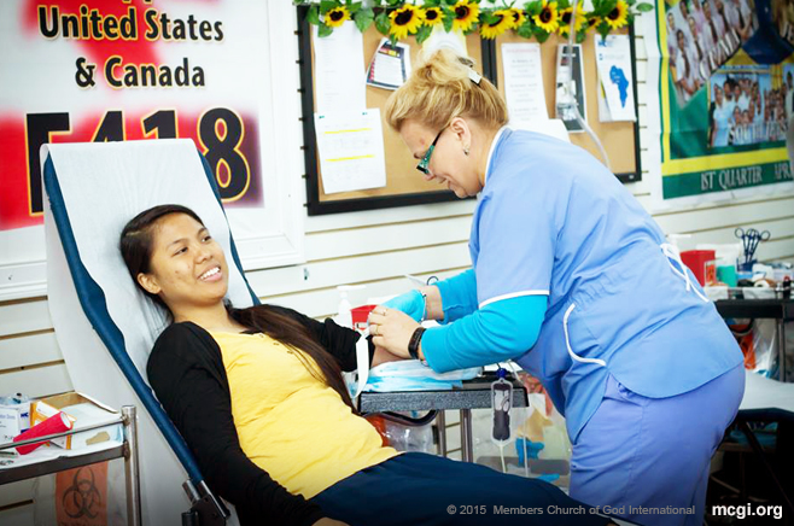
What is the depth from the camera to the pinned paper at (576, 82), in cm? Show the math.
Edges: (573, 45), (573, 132)
True span parallel to the image plane ≈ 37.3 cm
Span in the image = 132 - 45 = 87 px
Focal length ≈ 910 px
Distance = focal length * true span / span in the image = 910 * 37.3 / 87 = 390.1 cm
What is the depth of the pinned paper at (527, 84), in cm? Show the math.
Edges: (518, 42), (528, 123)
True span parallel to the image plane ≈ 33.7 cm
Span in the image = sqrt((528 - 518)^2 + (123 - 42)^2) = 82 px
Distance = focal length * true span / span in the image = 910 * 33.7 / 82 = 374.0 cm
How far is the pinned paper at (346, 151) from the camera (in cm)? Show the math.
Edges: (348, 112), (357, 191)
True span parallel to the image plane ≈ 28.4 cm
Span in the image = sqrt((357 - 348)^2 + (191 - 112)^2) = 80 px
Distance = focal length * true span / span in the image = 910 * 28.4 / 80 = 323.1 cm
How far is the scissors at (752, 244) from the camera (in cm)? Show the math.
Edges: (734, 235), (770, 235)
True span parallel to the image plane ≈ 17.8 cm
Span in the image = 770 - 734 = 36 px
Distance = focal length * true span / span in the image = 910 * 17.8 / 36 = 449.9 cm
